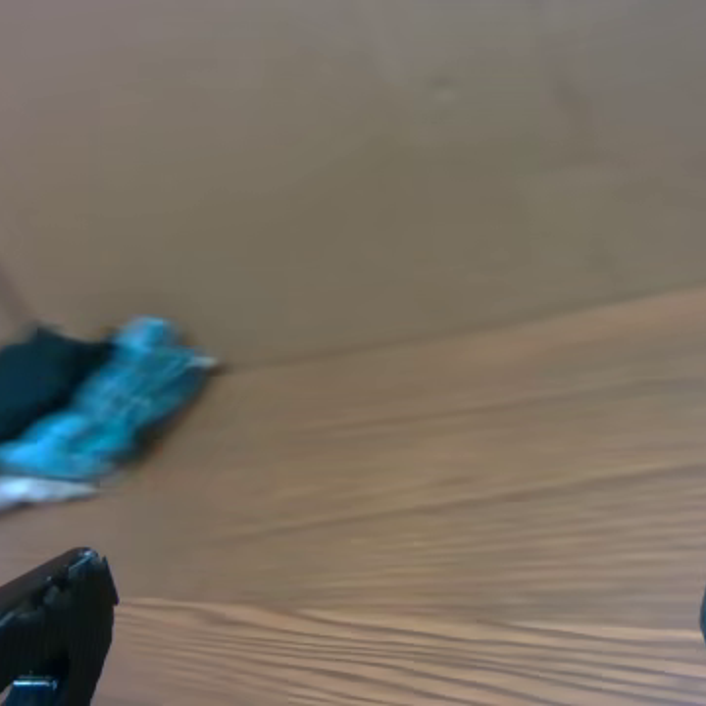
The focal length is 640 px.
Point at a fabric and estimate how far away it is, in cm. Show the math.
Location: (150, 379)
Endpoints: (36, 475), (177, 345)
Apparent size = √((177 - 36)² + (475 - 345)²) = 192 px
Actual size ≈ 22.9 cm
Depth = focal length × actual size / apparent size = 640 × 22.9 / 192 = 76.3 cm
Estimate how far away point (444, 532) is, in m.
0.411
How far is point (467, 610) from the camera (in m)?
0.345
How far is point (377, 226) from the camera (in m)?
0.665
